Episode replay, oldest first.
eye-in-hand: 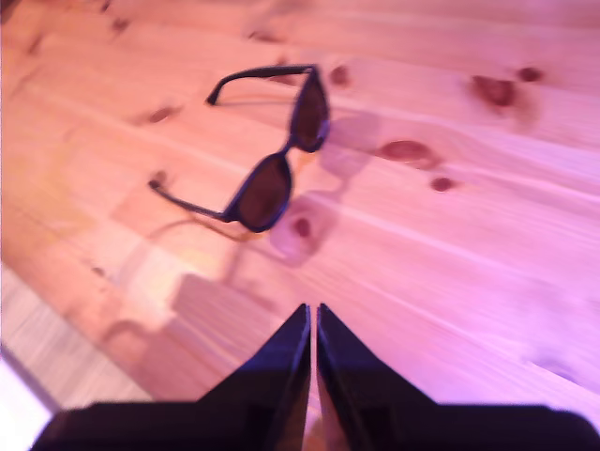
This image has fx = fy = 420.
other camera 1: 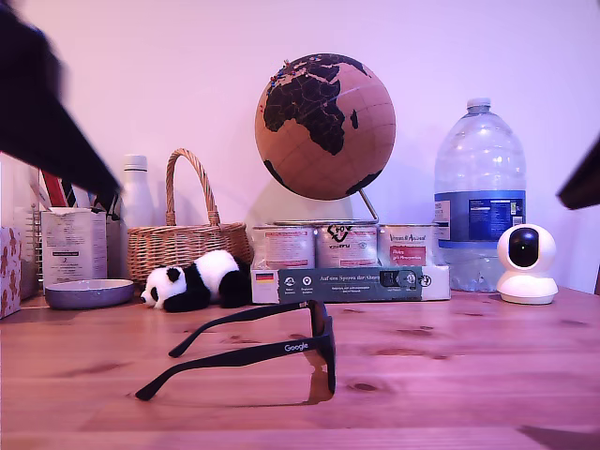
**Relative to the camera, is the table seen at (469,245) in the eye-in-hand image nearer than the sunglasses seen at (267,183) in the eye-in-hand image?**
Yes.

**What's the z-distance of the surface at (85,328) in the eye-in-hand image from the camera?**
33.1 cm.

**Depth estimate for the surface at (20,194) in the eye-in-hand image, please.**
44.8 cm.

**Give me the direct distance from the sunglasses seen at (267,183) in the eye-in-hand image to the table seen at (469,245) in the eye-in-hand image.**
14.1 cm.

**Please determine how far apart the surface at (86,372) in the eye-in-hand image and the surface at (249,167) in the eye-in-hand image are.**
19.7 cm.

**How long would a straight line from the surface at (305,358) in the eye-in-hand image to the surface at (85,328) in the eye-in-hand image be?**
28.5 cm.

